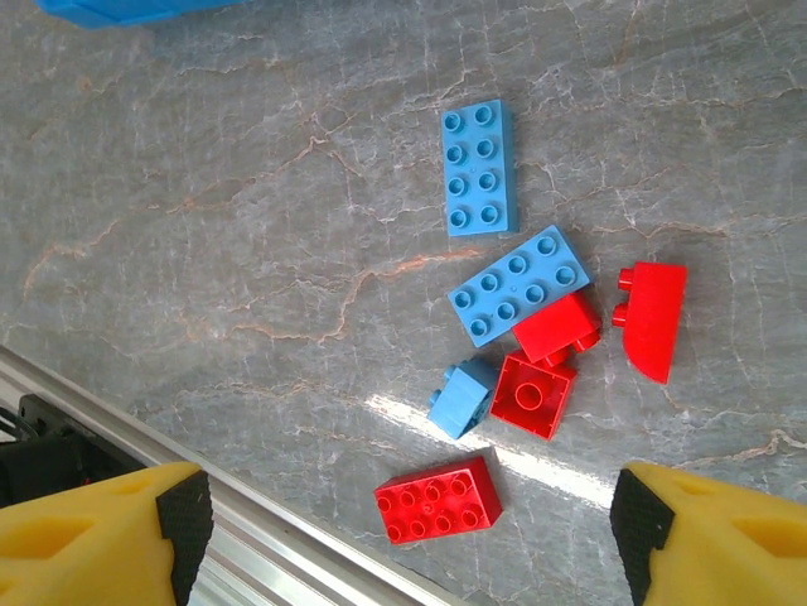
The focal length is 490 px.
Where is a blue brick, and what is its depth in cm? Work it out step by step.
Location: (477, 131)
Edges: (475, 105), (482, 232)
Size in pixels = sqrt((482 - 475)**2 + (232 - 105)**2) = 127 px
Physical size ~ 6.2 cm
Depth = focal length * physical size / size in pixels = 490 * 6.2 / 127 = 23.9 cm
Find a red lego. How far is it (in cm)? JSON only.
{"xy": [449, 499], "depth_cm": 25.8}
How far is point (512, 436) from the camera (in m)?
0.259
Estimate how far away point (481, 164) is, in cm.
24.2
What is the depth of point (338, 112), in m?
0.305
